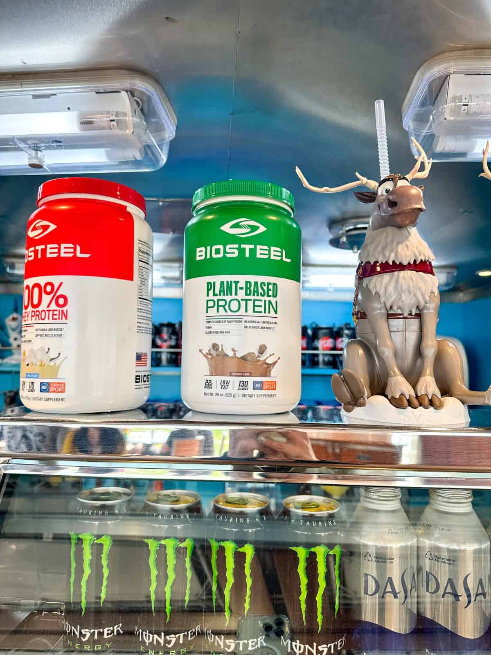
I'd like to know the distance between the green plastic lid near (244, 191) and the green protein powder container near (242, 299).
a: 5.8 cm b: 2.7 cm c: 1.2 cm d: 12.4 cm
d
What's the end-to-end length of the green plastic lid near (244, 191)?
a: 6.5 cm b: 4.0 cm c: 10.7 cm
c
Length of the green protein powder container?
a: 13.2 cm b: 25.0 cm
b
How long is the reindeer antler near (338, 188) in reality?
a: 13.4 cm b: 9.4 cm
b
